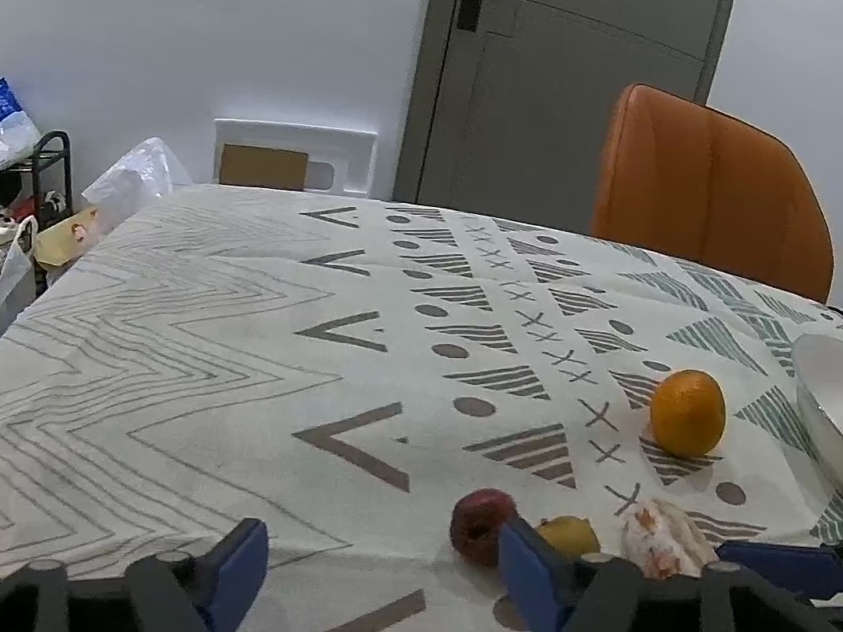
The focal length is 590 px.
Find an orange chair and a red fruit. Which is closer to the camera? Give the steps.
Orange chair: pixel (711, 192), depth ≈ 72.3 cm
Red fruit: pixel (480, 526), depth ≈ 18.3 cm
Compare the depths: 18.3 < 72.3
Closer to the camera: red fruit
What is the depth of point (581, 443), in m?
0.244
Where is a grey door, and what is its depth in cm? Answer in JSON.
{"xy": [581, 15], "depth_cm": 131.1}
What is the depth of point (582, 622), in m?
0.077
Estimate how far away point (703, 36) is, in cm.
131.8
